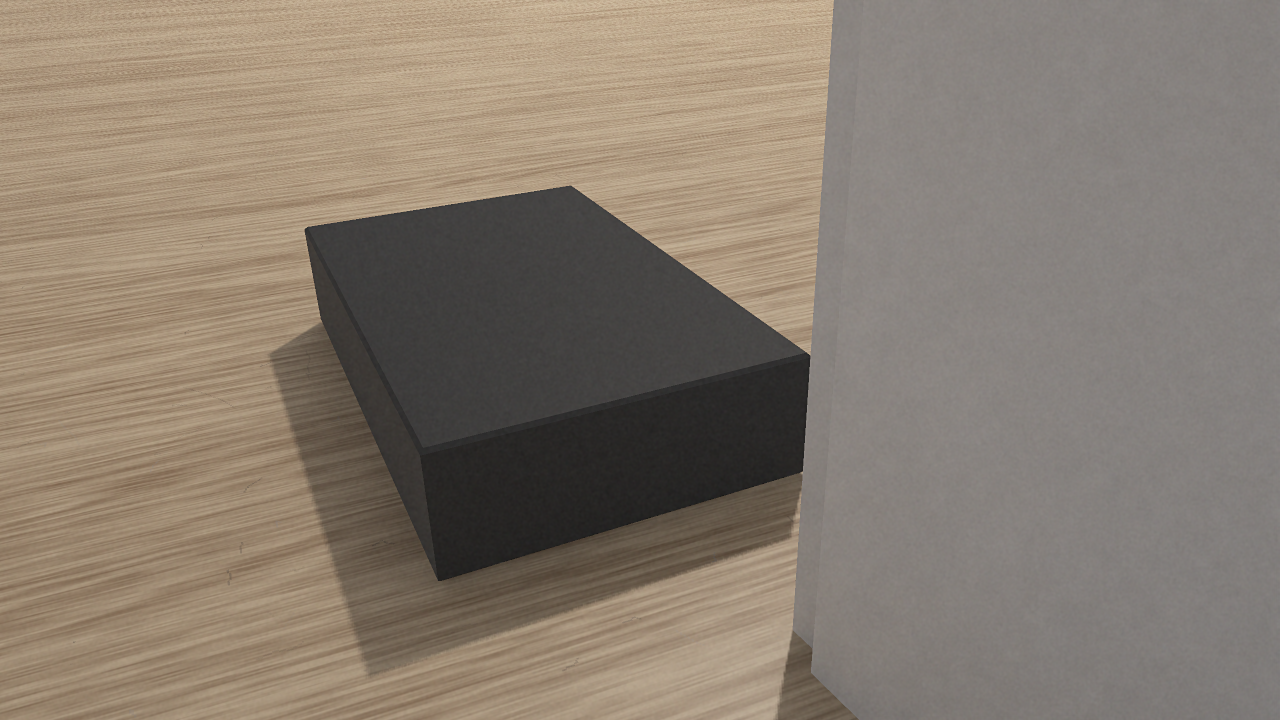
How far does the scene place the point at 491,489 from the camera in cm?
16.7

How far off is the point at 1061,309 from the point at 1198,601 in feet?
0.095

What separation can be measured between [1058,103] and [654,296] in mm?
127

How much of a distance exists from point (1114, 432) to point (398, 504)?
136mm

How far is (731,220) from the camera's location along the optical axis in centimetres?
33.4

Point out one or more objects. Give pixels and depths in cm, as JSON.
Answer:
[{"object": "box", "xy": [549, 373], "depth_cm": 18.1}]

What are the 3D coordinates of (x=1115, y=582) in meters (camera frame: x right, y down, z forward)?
(0.046, 0.022, 0.097)

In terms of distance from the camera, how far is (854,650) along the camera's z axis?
139 mm

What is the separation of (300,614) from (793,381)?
3.78 inches

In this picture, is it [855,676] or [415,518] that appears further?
[415,518]

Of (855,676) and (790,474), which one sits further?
(790,474)

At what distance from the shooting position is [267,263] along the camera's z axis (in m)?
0.308

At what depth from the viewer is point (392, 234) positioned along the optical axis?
0.249 meters

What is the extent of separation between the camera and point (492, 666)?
153mm

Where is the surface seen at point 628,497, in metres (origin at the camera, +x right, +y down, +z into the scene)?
(-0.002, 0.025, 0.181)

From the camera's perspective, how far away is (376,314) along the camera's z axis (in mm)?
205

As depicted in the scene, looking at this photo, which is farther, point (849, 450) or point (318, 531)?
point (318, 531)

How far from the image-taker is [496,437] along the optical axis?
16.3 cm
